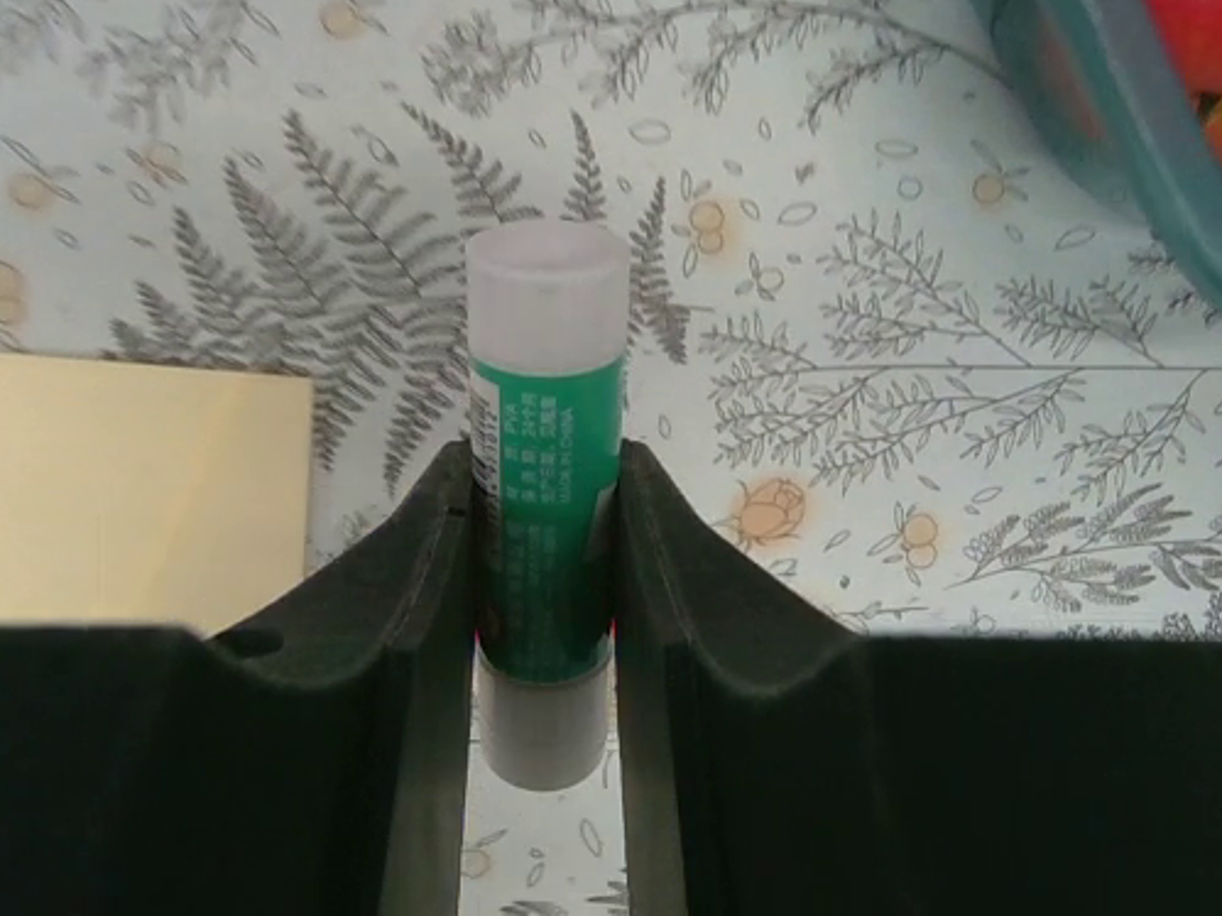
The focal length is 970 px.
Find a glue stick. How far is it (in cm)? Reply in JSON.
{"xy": [544, 280], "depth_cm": 10.4}
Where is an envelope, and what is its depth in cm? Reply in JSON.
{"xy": [55, 488], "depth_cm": 24.9}
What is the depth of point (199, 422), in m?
0.250
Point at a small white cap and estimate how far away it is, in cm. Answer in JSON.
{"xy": [544, 731], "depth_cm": 13.1}
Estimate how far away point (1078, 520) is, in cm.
27.8
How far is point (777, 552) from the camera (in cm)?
27.1
